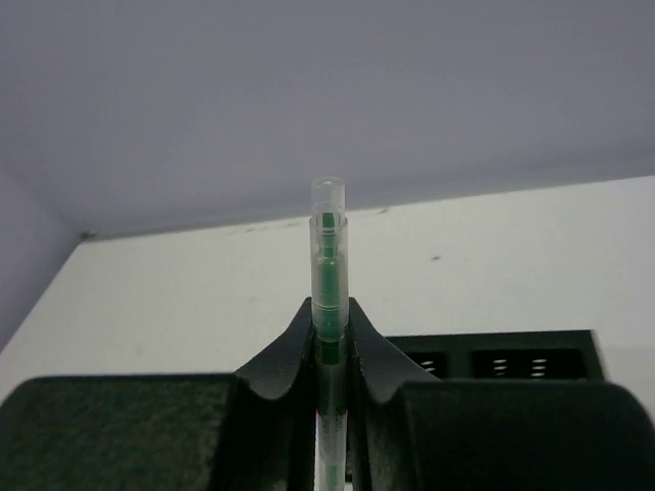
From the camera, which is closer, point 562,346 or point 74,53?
point 562,346

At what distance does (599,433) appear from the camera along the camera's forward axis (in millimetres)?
31

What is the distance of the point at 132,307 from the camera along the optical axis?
658mm

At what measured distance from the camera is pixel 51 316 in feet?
2.32

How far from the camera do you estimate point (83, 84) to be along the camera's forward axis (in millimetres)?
566

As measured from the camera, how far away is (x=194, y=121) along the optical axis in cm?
58.7

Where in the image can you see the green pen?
(328, 235)

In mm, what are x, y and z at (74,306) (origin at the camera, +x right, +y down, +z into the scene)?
(-465, 97, 709)

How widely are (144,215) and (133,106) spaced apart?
9.56 inches

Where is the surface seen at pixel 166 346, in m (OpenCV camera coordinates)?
(-0.244, 0.137, 0.578)

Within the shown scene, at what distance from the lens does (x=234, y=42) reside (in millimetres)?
491

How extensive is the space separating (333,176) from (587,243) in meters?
0.36

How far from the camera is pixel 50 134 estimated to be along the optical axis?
0.65 metres

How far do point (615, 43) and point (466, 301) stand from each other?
32.9 centimetres

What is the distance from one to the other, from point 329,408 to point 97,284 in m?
0.75

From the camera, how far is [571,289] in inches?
17.57

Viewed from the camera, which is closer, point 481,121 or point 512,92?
point 512,92

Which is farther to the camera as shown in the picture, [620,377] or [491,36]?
[491,36]
